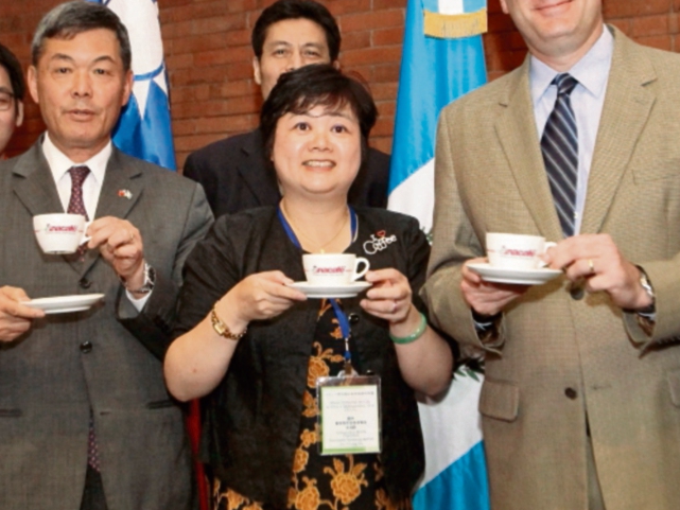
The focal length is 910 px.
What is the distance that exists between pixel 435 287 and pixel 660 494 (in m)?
0.62

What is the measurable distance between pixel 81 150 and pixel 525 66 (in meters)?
1.17

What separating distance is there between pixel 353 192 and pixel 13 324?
1403 mm

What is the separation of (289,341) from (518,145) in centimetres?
68

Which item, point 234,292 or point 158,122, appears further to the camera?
point 158,122

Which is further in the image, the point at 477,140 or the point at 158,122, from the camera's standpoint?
the point at 158,122

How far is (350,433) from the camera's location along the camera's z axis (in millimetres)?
2038

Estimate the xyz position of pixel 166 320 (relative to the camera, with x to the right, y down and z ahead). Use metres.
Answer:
(-0.42, 0.16, 2.24)

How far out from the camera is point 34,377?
2.28m

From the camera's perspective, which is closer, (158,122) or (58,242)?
(58,242)

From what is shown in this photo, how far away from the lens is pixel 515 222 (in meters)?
1.93

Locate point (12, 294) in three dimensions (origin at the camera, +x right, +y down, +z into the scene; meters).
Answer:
(-0.73, 0.09, 2.07)

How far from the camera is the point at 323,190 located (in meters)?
2.17

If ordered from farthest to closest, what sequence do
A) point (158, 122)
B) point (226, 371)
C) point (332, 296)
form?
1. point (158, 122)
2. point (226, 371)
3. point (332, 296)

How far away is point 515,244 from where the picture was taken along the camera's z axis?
1.67m

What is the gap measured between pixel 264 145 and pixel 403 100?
95 cm

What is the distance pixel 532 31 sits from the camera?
1.99m

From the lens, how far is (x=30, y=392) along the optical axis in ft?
7.48

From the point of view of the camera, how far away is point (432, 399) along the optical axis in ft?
9.26

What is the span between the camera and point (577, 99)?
2.00 meters

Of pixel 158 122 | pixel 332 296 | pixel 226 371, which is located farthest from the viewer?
pixel 158 122

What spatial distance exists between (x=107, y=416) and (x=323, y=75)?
38.7 inches

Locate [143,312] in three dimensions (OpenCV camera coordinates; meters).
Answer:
(-0.47, 0.14, 2.23)
